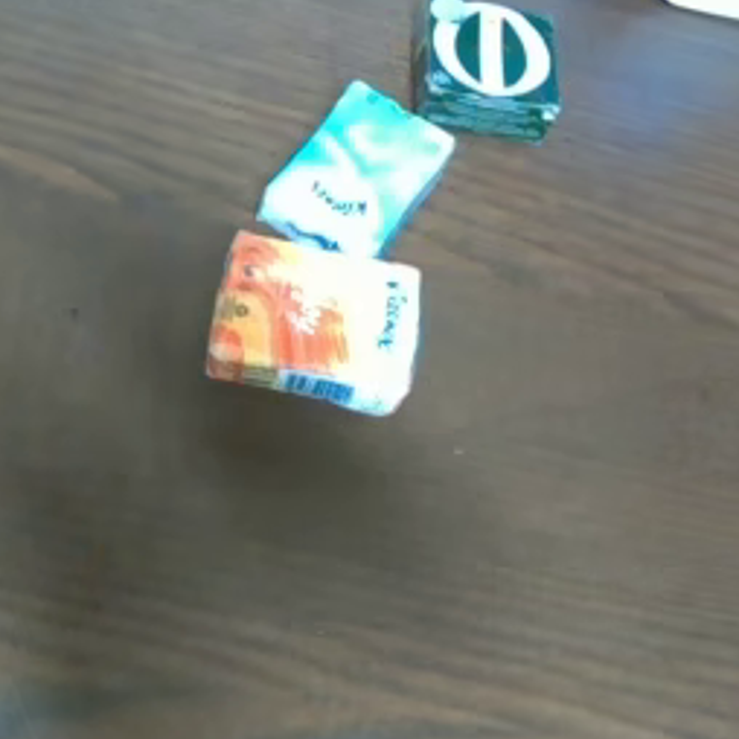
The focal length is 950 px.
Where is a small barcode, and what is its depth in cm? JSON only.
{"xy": [333, 391], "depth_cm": 34.7}
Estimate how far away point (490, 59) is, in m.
0.43
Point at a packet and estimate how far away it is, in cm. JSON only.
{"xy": [359, 176], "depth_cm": 37.8}
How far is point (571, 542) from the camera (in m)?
0.35
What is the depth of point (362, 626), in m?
0.33
